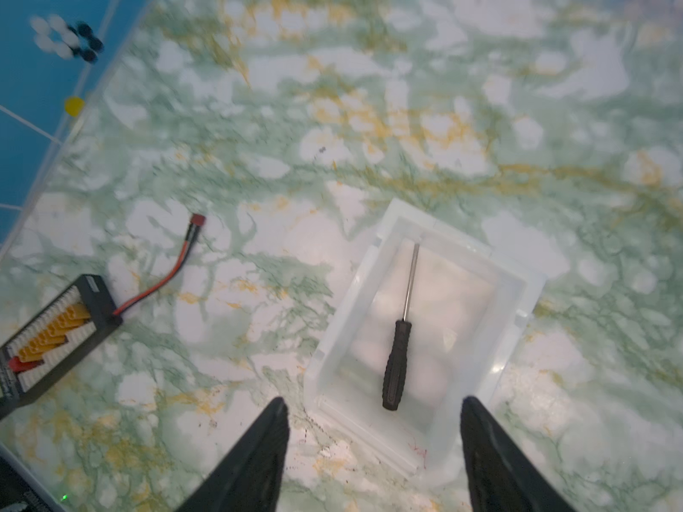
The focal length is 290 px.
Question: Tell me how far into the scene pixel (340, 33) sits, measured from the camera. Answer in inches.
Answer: 12.8in

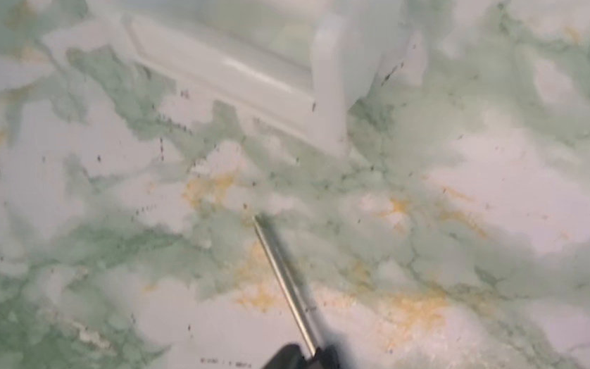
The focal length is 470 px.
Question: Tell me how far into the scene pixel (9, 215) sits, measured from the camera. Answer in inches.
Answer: 13.0in

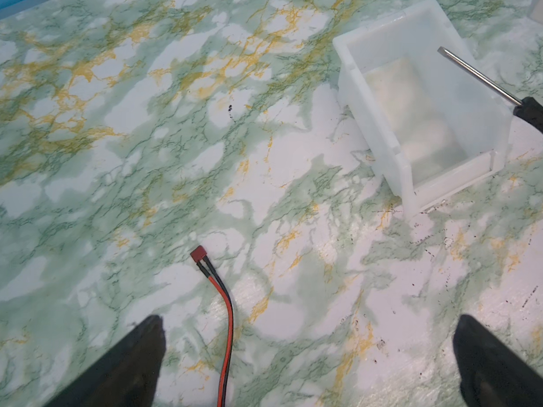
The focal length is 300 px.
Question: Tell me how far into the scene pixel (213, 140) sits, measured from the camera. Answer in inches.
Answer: 14.0in

